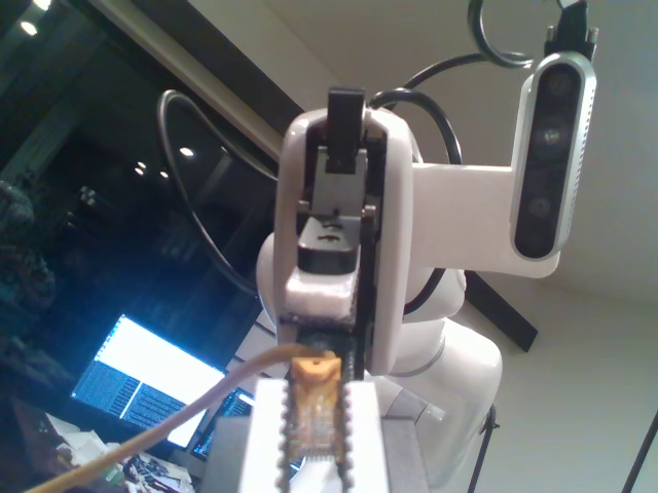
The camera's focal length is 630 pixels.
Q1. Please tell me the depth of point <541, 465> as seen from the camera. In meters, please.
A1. 3.31

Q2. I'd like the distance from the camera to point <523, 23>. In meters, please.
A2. 2.17

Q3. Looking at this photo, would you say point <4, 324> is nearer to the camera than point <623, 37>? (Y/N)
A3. N

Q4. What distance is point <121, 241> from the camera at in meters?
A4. 3.27

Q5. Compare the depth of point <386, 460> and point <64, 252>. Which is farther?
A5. point <64, 252>

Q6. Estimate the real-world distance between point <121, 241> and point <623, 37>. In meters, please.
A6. 2.46

